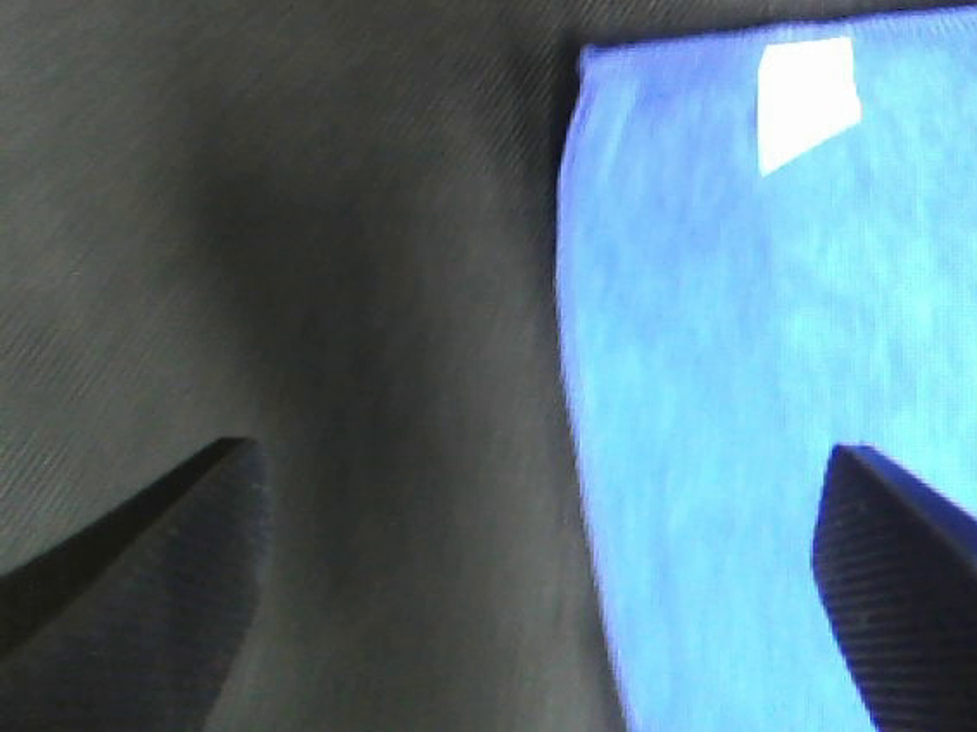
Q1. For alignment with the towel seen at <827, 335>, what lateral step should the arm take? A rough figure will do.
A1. 8 cm to the right

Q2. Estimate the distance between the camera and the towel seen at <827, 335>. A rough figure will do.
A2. 24 cm

